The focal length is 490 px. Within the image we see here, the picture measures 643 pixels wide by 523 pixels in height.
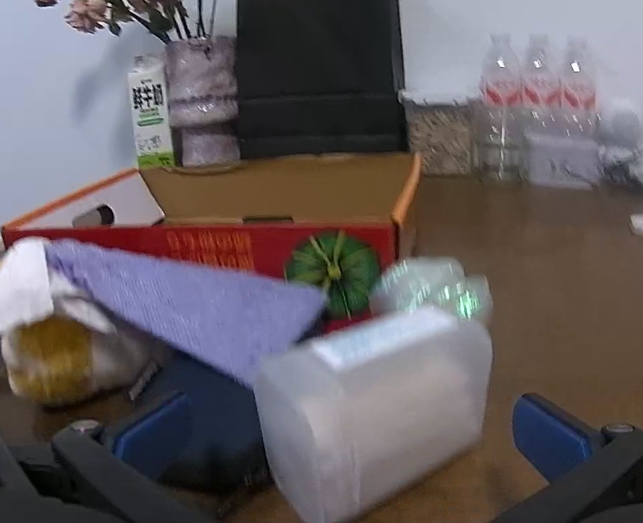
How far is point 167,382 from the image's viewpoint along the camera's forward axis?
0.730 feet

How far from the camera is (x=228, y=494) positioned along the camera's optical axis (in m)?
0.184

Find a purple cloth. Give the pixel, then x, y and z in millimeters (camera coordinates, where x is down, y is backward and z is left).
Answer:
(194, 305), at (22, -251, 66)

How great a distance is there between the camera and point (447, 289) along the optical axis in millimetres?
251

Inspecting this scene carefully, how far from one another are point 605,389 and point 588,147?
19.85 inches

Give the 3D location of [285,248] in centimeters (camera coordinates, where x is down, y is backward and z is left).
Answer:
(-0.8, -29.7, 2.1)

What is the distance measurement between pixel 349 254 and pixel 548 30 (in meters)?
0.641

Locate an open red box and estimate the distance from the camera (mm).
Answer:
[221, 242], 305 mm

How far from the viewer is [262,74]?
2.413 ft

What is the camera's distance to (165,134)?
33.04 inches

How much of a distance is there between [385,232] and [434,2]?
0.618 m

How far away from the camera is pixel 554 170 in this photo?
637 mm

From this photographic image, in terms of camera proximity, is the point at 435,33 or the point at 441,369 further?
the point at 435,33

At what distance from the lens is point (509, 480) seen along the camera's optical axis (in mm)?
185

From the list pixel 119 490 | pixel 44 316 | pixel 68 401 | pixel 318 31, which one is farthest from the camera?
pixel 318 31

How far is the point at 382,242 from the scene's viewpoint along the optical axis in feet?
0.926

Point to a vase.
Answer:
(201, 99)

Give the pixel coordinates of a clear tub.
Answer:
(380,405)

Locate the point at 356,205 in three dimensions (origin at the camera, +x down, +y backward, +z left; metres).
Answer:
(-0.059, -0.513, -0.036)

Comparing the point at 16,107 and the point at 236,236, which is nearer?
the point at 236,236

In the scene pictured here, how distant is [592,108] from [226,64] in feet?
1.937

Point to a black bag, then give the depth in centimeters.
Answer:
(317, 66), 70.5 centimeters
